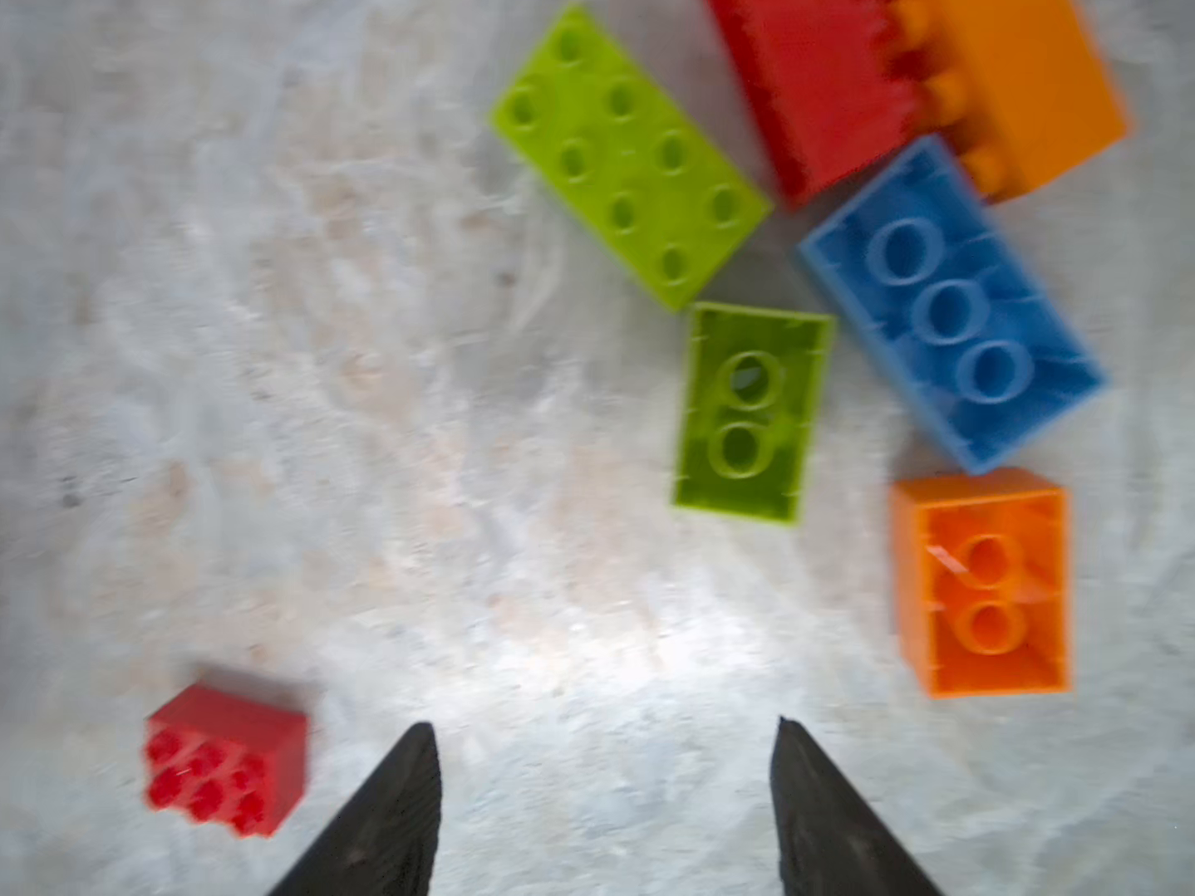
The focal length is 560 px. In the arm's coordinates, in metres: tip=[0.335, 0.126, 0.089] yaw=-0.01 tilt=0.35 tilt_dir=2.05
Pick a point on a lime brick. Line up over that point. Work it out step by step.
Lime brick: pixel (585, 115)
Where the gripper would land: (643, 563)
Offset right in the picture: about -0.013 m
Offset up in the picture: about 0.111 m
Picture right, in the arm's axes = (cos(yaw), sin(yaw)) = (cos(-0.01), sin(-0.01)) = (1.000, -0.010)
Picture up, in the arm's axes = (-sin(yaw), cos(yaw)) = (0.010, 1.000)
Move = offset right * picture right + offset up * picture up = -0.013 * (1.000, -0.010) + 0.111 * (0.010, 1.000) = (-0.012, 0.111) m
Target = tip + move = (0.335, 0.126) + (-0.012, 0.111) = (0.323, 0.237) m
Length of the move = sqrt((-0.012)^2 + 0.111^2) = 0.112 m
Lined up before the move (within 0.02 m)? 0.112 >= 0.02, so no
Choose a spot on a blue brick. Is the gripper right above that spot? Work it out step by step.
Blue brick: pixel (962, 330)
Where the gripper would land: (643, 563)
Offset right in the picture: about 0.072 m
Offset up in the picture: about 0.066 m
Picture right, in the arm's axes = (cos(yaw), sin(yaw)) = (cos(-0.01), sin(-0.01)) = (1.000, -0.010)
Picture up, in the arm's axes = (-sin(yaw), cos(yaw)) = (0.010, 1.000)
Move = offset right * picture right + offset up * picture up = 0.072 * (1.000, -0.010) + 0.066 * (0.010, 1.000) = (0.073, 0.065) m
Target = tip + move = (0.335, 0.126) + (0.073, 0.065) = (0.408, 0.191) m
Length of the move = sqrt(0.073^2 + 0.065^2) = 0.098 m
Lined up (within 0.02 m)? 0.098 >= 0.02, so no
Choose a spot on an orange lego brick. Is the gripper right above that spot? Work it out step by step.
Orange lego brick: pixel (979, 537)
Where the gripper would land: (643, 563)
Offset right in the picture: about 0.083 m
Offset up in the picture: about 0.021 m
Picture right, in the arm's axes = (cos(yaw), sin(yaw)) = (cos(-0.01), sin(-0.01)) = (1.000, -0.010)
Picture up, in the arm's axes = (-sin(yaw), cos(yaw)) = (0.010, 1.000)
Move = offset right * picture right + offset up * picture up = 0.083 * (1.000, -0.010) + 0.021 * (0.010, 1.000) = (0.083, 0.020) m
Target = tip + move = (0.335, 0.126) + (0.083, 0.020) = (0.418, 0.146) m
Length of the move = sqrt(0.083^2 + 0.020^2) = 0.085 m
Lined up (within 0.02 m)? 0.085 >= 0.02, so no
